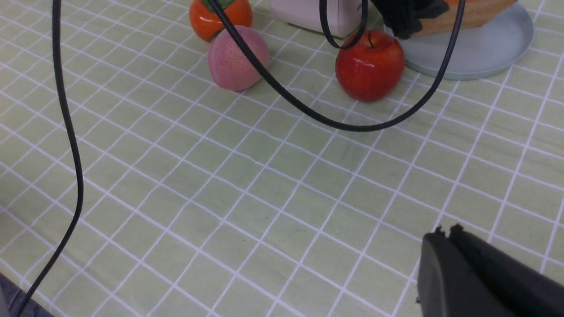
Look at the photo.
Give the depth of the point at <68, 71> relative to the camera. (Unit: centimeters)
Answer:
Close to 60.1 cm.
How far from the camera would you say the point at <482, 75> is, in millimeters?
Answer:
The point at <482, 75> sits about 479 mm away.
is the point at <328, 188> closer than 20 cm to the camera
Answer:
No.
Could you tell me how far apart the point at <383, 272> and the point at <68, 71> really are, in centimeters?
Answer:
Around 53.4 cm.
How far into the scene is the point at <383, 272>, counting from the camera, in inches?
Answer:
Close to 14.6 in.
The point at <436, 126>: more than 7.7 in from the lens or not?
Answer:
Yes.
